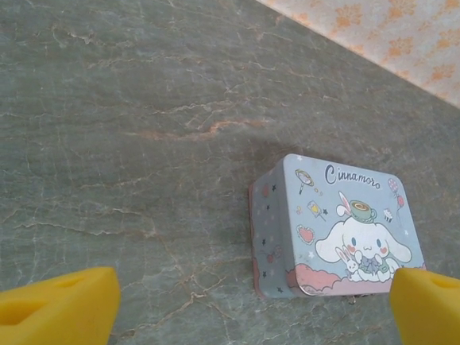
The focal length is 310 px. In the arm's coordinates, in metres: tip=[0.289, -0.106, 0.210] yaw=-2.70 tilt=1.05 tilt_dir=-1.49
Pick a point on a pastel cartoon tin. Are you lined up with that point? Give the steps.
Pastel cartoon tin: pixel (332, 227)
Going straight down, the gripper lands at: (126, 315)
Offset right in the picture ≈ 0.156 m
Offset up in the picture ≈ 0.075 m
Picture right, in the arm's axes = (cos(yaw), sin(yaw)) = (cos(-2.70), sin(-2.70)) = (-0.904, -0.427)
Picture up, in the arm's axes = (-sin(yaw), cos(yaw)) = (0.427, -0.904)
Move = offset right · picture right + offset up · picture up = 0.156 · (-0.904, -0.427) + 0.075 · (0.427, -0.904) = (-0.109, -0.134) m
Goal = tip + move = (0.289, -0.106) + (-0.109, -0.134) = (0.180, -0.240) m
Length of the move = √((-0.109)² + (-0.134)²) = 0.173 m
Lined up (within 0.02 m)? 0.173 ≥ 0.02, so no
